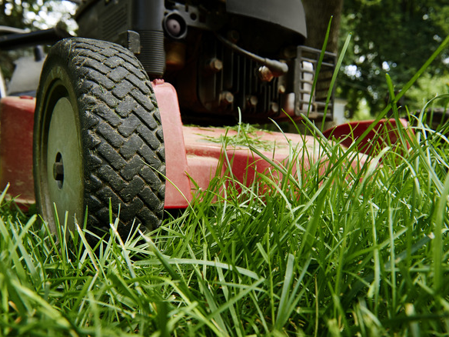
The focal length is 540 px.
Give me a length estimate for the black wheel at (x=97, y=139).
The overall length of the black wheel at (x=97, y=139) works out to 205mm.
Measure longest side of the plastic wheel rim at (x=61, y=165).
The true length of the plastic wheel rim at (x=61, y=165), not its pixel size, is 153mm.
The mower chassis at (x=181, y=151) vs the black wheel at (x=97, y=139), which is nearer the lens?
Measured from the camera, the closer of the mower chassis at (x=181, y=151) and the black wheel at (x=97, y=139) is the black wheel.
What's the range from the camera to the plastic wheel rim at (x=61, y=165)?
Looking through the camera, the plastic wheel rim at (x=61, y=165) is about 638mm away.
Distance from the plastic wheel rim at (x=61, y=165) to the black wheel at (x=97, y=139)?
distance from the black wheel at (x=97, y=139) to the plastic wheel rim at (x=61, y=165) is roughly 116mm
